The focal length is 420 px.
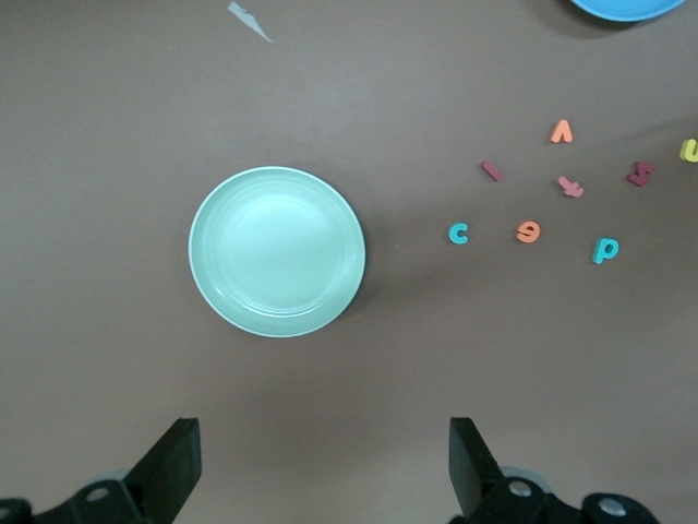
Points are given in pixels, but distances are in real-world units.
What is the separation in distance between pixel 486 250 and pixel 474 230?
2.9cm

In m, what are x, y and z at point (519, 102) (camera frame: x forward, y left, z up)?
(0.470, -0.187, 0.184)

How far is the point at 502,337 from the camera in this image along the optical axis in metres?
0.539

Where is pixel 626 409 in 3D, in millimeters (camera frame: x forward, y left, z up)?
(572, -374, -195)

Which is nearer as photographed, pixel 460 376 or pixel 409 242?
pixel 409 242

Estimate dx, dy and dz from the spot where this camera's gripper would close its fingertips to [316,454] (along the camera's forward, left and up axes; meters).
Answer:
(0.407, 0.038, -0.192)

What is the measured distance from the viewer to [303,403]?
0.551m

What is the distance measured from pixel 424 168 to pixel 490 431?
363 mm

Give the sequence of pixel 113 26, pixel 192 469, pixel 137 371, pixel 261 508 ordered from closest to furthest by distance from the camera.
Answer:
pixel 192 469 → pixel 113 26 → pixel 137 371 → pixel 261 508

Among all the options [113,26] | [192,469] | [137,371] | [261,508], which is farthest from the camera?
[261,508]

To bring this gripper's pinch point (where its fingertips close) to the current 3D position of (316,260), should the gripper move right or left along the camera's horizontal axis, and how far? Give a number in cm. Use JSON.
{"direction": "left", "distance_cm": 3.2}

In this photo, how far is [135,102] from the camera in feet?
1.494

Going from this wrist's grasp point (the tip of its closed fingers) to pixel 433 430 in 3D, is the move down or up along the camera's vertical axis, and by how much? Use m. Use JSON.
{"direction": "down", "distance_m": 0.159}

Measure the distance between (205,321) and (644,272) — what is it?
1.801ft

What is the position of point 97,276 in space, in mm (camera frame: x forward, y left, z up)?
(501, 304, -12)

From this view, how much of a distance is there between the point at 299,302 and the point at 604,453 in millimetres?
479

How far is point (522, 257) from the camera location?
51.4 cm

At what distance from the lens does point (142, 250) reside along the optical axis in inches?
19.52

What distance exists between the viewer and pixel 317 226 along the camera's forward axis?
0.489m

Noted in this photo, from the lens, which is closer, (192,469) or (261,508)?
(192,469)

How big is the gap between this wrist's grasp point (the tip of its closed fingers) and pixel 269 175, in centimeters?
34.7

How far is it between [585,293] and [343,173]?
1.105 ft

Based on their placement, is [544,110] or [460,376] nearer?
[544,110]

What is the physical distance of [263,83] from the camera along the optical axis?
1.495ft

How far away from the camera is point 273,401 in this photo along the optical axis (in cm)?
54.9

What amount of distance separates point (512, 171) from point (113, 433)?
1.977 ft

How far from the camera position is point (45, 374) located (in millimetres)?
530
